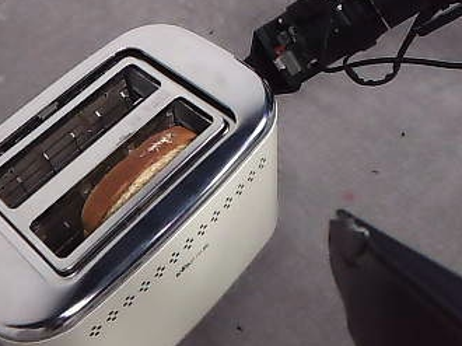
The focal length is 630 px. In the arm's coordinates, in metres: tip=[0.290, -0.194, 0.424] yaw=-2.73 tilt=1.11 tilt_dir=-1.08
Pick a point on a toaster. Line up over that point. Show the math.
Toaster: pixel (87, 304)
Spot straight below the gripper: below the picture
Error right in the picture ≈ -0.084 m
Error up in the picture ≈ 0.099 m
Picture right, in the arm's axes = (cos(yaw), sin(yaw)) = (cos(-2.73), sin(-2.73)) = (-0.916, -0.400)
Picture up, in the arm's axes = (-sin(yaw), cos(yaw)) = (0.400, -0.916)
Move = error right × picture right + error up × picture up = -0.084 × (-0.916, -0.400) + 0.099 × (0.400, -0.916) = (0.117, -0.057) m
New position = tip + move = (0.290, -0.194) + (0.117, -0.057) = (0.407, -0.251) m
Length of the move = √(0.117² + (-0.057)²) = 0.130 m
Lined up already (within 0.02 m)? 0.130 ≥ 0.02, so no
